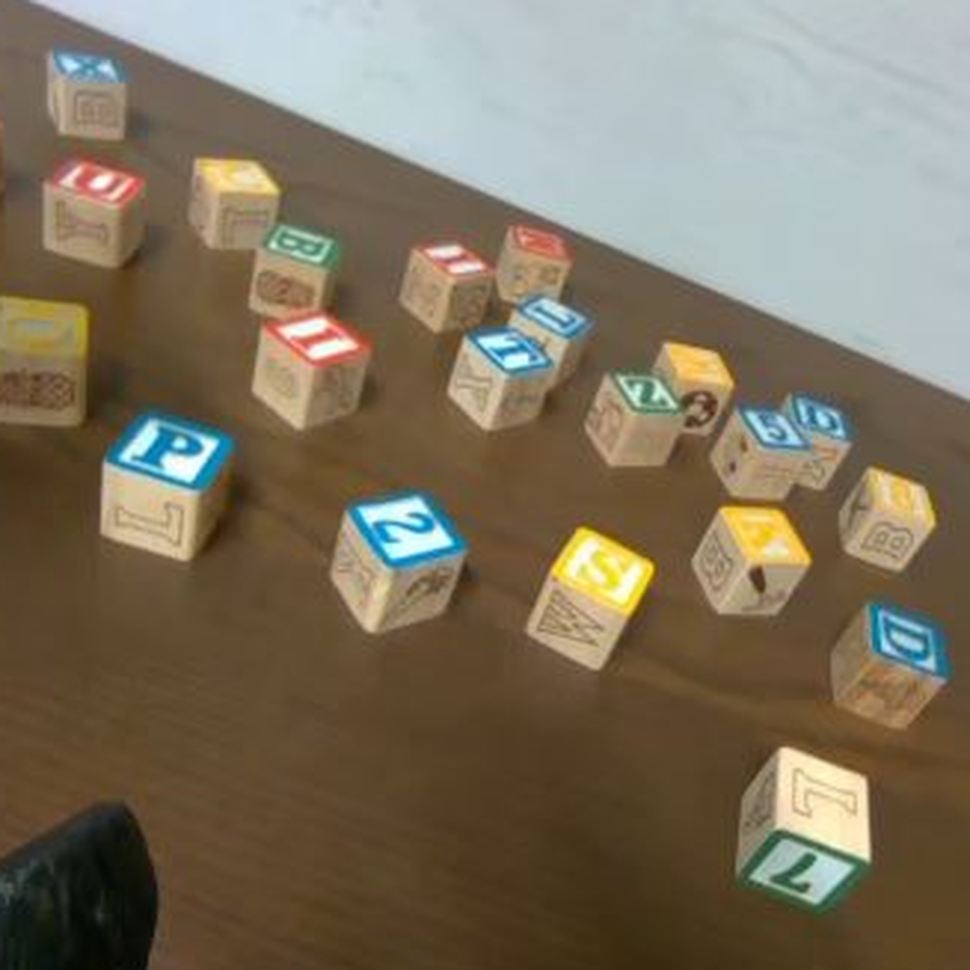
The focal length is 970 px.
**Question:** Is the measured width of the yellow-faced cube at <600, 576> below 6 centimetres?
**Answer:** yep

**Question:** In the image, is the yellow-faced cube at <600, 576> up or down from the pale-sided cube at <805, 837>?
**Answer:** up

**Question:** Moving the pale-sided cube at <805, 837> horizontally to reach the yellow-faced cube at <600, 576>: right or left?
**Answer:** left

